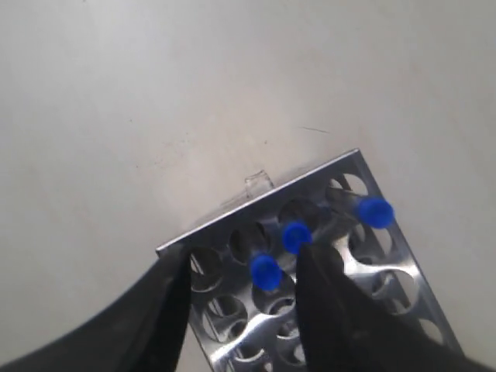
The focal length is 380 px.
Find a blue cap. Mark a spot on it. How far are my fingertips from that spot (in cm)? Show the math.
Where the fingertips would meet: at (245, 271), depth ≈ 12.0 cm
Blue cap: at (297, 234), depth ≈ 15.3 cm
Forward = object depth − fingertip depth = 15.3 − 12.0 = 3.3 cm
Right of the fingertips ≈ 2.1 cm
Down from the fingertips ≈ -0.6 cm
Distance = √(forward² + right² + down²) = √(3.3² + 2.1² + (-0.6)²) = 4.0 cm
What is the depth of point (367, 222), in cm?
14.9
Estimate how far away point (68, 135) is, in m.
0.265
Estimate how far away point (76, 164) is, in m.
0.264
